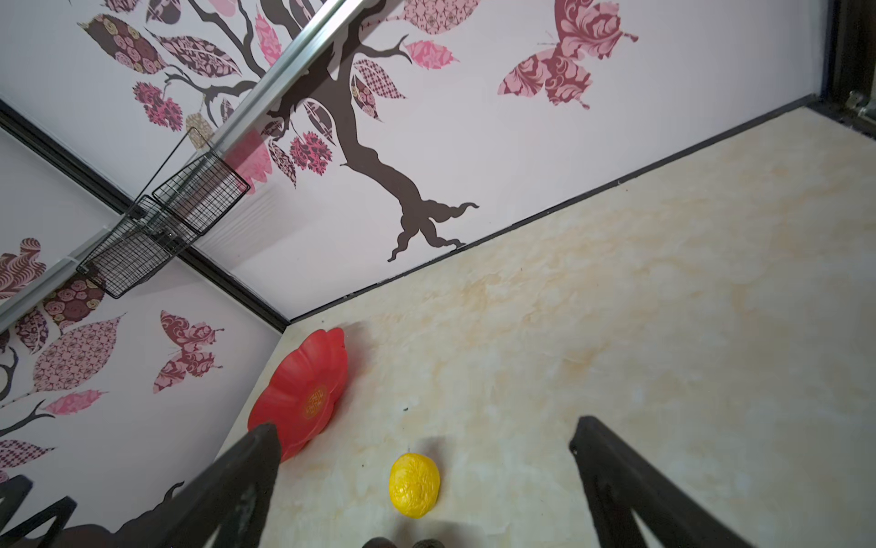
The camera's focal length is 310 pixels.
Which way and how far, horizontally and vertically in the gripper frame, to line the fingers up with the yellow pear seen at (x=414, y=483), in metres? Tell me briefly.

You'd move 0.015 m to the left and 0.254 m down.

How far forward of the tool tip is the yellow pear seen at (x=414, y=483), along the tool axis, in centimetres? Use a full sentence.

The yellow pear seen at (x=414, y=483) lies ahead of the gripper tips, along the gripper axis, by 13.2 cm.

